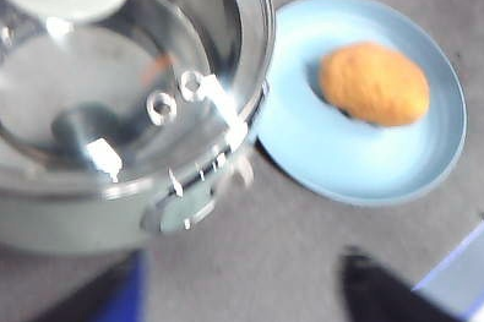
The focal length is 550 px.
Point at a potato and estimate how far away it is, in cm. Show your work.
Pixel: (369, 80)
Edge pixels: (320, 66), (429, 100)
Apparent size = √((429 - 320)² + (100 - 66)²) = 114 px
Actual size ≈ 9.3 cm
Depth = focal length × actual size / apparent size = 550 × 9.3 / 114 = 44.9 cm
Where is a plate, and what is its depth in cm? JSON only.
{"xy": [354, 162], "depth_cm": 46.2}
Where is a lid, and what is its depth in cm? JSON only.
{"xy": [58, 21], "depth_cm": 28.7}
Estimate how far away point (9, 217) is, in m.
0.296
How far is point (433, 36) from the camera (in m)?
0.536
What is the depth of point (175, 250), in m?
0.413
